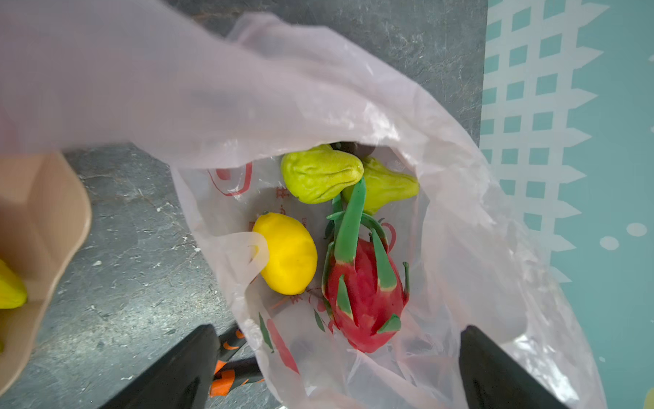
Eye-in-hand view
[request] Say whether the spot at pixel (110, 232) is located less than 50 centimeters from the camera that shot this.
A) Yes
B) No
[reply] A
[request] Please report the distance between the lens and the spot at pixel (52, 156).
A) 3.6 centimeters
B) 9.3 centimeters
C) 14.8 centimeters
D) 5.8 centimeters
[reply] C
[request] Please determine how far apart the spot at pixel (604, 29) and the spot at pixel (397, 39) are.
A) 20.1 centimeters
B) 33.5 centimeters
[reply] B
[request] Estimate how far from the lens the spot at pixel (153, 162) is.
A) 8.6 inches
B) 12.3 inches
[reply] A
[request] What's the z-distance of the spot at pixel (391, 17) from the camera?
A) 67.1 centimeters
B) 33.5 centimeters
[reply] B
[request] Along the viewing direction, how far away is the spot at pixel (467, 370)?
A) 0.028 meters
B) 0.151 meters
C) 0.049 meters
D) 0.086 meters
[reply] D
